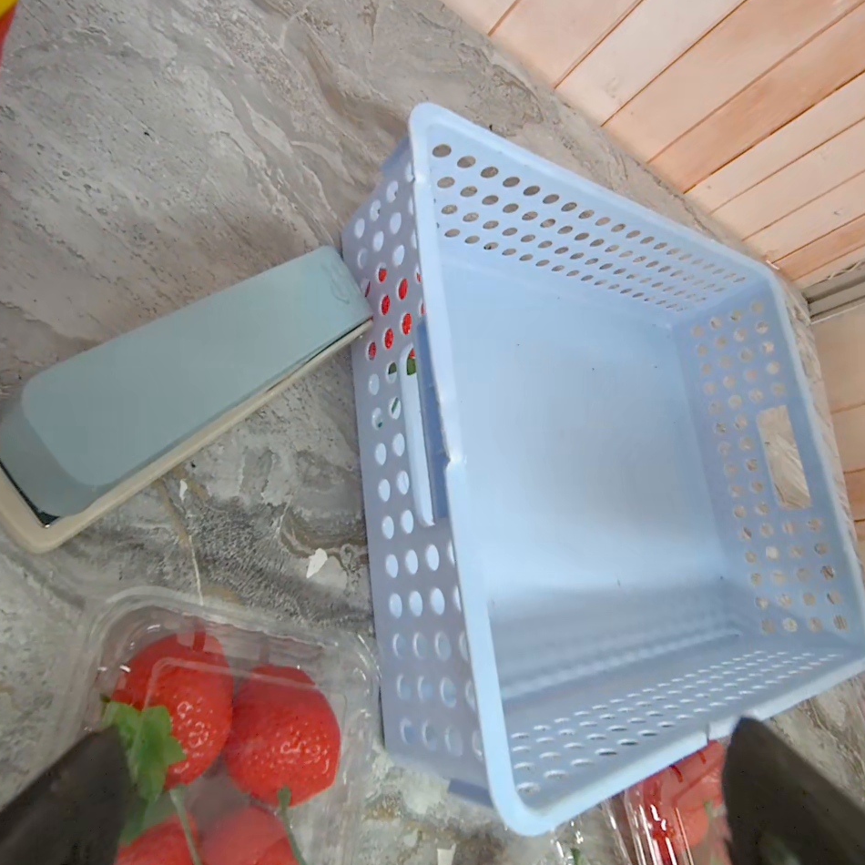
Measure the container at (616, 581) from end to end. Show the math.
Actual size ≈ 25.0 cm
Endpoints: (585, 181), (637, 781)
Apparent size = √((637 - 585)² + (781 - 181)²) = 602 px
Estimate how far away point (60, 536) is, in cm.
19.4
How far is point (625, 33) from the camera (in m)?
0.484
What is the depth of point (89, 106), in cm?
25.1
